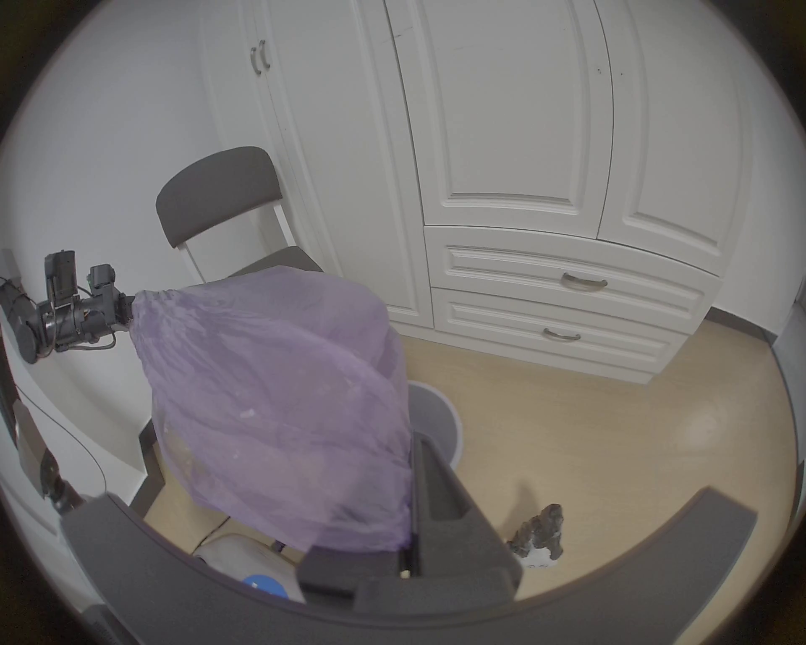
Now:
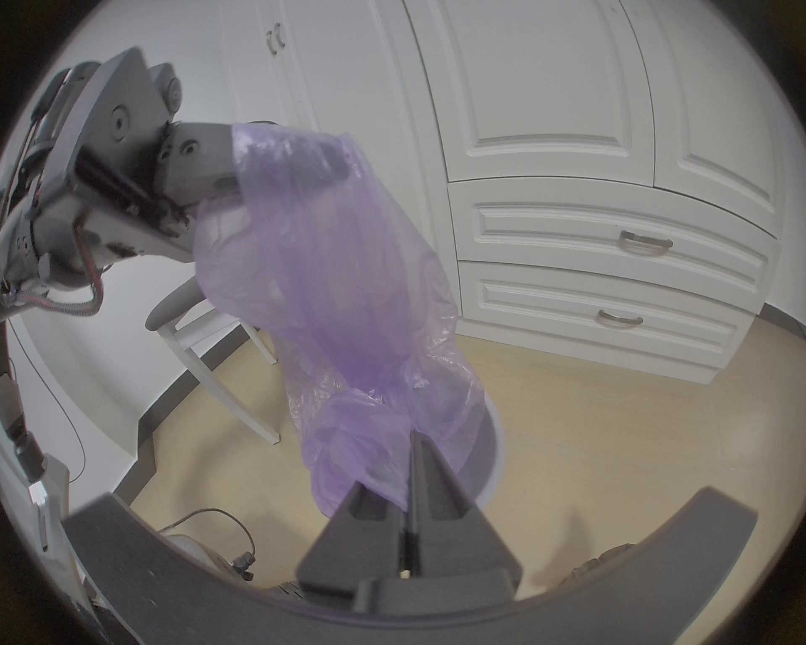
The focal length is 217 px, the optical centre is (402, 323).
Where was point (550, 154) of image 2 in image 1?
[510, 211]
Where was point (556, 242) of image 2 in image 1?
[510, 279]
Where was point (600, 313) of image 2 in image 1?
[545, 330]
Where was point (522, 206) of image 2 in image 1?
[484, 250]
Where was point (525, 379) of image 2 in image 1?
[485, 380]
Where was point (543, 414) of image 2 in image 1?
[499, 408]
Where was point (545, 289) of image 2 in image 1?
[501, 311]
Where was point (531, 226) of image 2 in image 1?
[490, 266]
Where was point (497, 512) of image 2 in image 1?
[465, 483]
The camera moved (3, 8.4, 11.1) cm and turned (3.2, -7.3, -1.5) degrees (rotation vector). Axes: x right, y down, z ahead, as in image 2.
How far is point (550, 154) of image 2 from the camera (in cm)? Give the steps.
Match in image 1: (510, 211)
Lens distortion: too large to triangulate
Depth ≈ 27.0 cm
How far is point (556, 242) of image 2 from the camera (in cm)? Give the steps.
Match in image 1: (510, 279)
Lens distortion: too large to triangulate
Depth ≈ 36.0 cm
